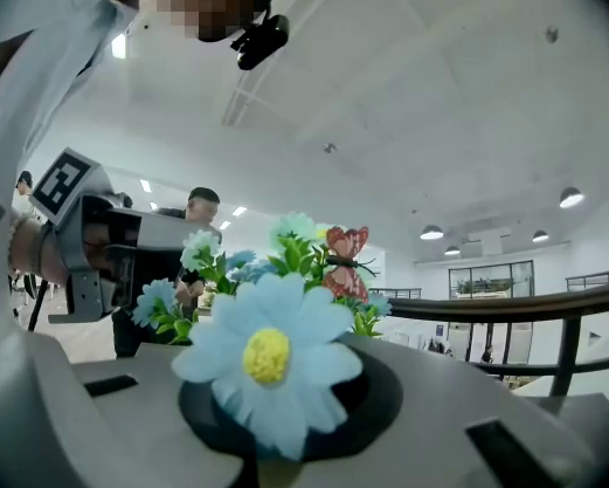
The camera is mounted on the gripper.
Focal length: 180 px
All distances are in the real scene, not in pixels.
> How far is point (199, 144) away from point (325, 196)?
2.51 meters
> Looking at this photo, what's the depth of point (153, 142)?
1.82 meters
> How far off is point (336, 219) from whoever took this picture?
3.80 meters
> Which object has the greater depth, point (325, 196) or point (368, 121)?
Point (325, 196)
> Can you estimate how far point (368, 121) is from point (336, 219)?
2.01 meters
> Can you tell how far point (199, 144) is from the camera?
2.22 meters
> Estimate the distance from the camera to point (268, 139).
2.83 meters
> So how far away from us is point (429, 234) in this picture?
3.43 meters
